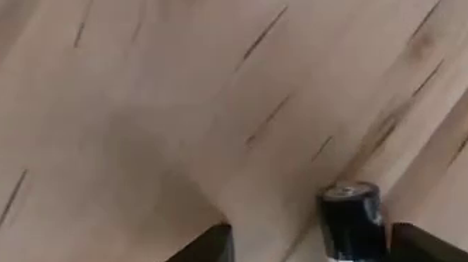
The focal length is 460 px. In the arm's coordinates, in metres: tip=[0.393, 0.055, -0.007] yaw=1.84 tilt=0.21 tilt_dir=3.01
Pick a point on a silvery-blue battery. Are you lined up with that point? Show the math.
Silvery-blue battery: pixel (353, 224)
Where the gripper would land: (318, 243)
Error right in the picture ~ 0.006 m
Error up in the picture ~ 0.008 m
Picture right, in the arm's axes = (cos(yaw), sin(yaw)) = (cos(1.84), sin(1.84)) = (-0.266, 0.964)
Picture up, in the arm's axes = (-sin(yaw), cos(yaw)) = (-0.964, -0.266)
Move = error right * picture right + error up * picture up = 0.006 * (-0.266, 0.964) + 0.008 * (-0.964, -0.266) = (-0.009, 0.004) m
Target = tip + move = (0.393, 0.055) + (-0.009, 0.004) = (0.384, 0.059) m
Distance to move = sqrt((-0.009)**2 + 0.004**2) = 0.010 m
Lined up (within 0.02 m)? 0.010 < 0.02, so yes
